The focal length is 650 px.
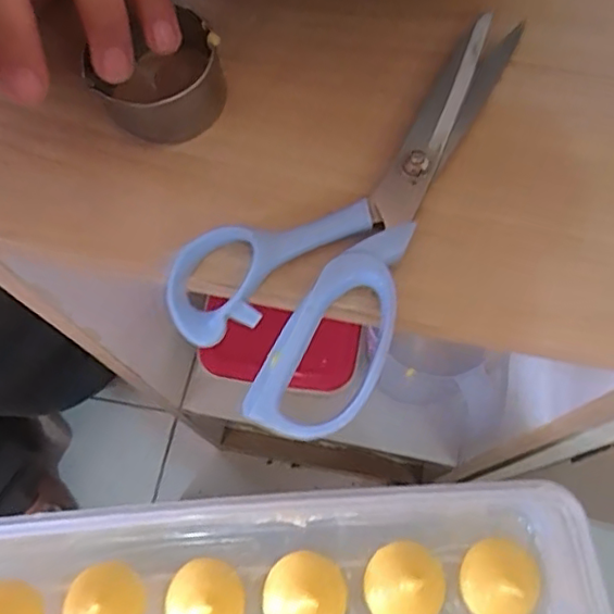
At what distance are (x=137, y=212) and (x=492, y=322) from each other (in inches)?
5.68

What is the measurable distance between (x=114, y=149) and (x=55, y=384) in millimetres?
594

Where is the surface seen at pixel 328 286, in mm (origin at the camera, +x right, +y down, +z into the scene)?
(8, -8, 229)

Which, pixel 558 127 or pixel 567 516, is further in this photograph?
pixel 567 516

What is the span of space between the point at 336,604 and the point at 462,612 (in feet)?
0.223

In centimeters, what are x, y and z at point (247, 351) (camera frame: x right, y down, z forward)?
(-4.7, 3.4, 52.8)

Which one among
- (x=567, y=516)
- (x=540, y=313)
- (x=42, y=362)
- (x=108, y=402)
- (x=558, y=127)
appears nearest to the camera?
(x=540, y=313)

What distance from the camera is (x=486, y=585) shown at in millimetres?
351

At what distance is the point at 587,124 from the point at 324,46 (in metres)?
0.119

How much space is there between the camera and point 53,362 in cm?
76.3

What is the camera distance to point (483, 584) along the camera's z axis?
1.155ft

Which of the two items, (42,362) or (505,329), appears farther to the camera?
(42,362)

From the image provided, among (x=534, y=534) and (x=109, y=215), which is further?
(x=534, y=534)

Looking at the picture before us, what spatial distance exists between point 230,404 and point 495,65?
0.430m

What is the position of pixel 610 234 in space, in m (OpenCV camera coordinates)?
(0.117, -0.028, 0.241)

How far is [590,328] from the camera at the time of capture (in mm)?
231

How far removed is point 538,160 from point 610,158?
3.0 cm

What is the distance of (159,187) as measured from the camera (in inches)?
10.23

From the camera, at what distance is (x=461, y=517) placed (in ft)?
1.212

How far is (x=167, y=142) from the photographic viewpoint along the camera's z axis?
265 millimetres

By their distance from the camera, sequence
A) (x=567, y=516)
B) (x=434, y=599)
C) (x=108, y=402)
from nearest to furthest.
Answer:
(x=567, y=516), (x=434, y=599), (x=108, y=402)

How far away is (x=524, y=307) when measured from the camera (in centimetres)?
23.2

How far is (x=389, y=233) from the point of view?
0.236 metres
